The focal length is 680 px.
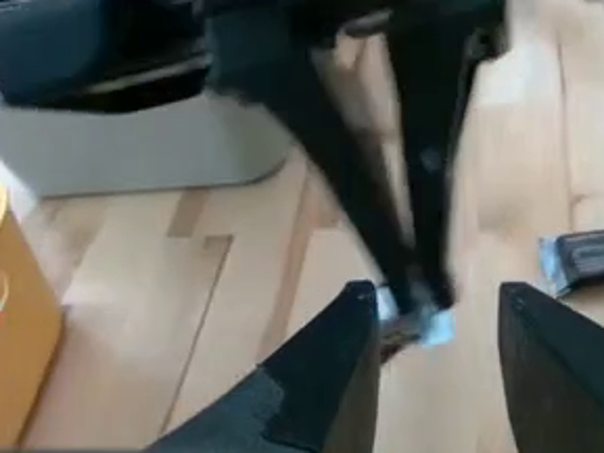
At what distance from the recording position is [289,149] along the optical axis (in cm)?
40.7

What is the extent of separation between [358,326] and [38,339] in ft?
0.904

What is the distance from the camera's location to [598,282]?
0.284 m

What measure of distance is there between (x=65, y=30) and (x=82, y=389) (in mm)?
202

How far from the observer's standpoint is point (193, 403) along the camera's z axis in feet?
1.003

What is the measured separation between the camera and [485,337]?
286 mm

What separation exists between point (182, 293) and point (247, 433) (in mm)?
298

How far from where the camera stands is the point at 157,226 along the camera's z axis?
1.302 ft

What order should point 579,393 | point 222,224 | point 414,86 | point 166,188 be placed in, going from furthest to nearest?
point 166,188
point 222,224
point 414,86
point 579,393

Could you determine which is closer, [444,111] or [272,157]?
[444,111]

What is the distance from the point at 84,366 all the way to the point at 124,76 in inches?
7.54

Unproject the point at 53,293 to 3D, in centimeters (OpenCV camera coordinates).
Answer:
(-12.0, 3.2, 34.7)

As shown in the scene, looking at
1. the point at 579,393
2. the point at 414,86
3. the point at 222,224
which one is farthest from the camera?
the point at 222,224

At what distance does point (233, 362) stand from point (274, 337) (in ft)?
0.071

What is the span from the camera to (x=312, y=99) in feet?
0.540

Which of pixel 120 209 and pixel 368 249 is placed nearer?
pixel 368 249

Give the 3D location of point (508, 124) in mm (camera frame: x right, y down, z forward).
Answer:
(119, -59, 378)

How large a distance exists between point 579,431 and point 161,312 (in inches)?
11.63

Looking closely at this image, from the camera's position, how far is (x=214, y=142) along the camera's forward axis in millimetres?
377

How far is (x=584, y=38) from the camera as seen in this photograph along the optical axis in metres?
0.418

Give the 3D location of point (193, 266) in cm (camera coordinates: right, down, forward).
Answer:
(-5.6, 2.0, 36.6)

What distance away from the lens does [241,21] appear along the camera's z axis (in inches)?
6.41

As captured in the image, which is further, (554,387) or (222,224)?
(222,224)
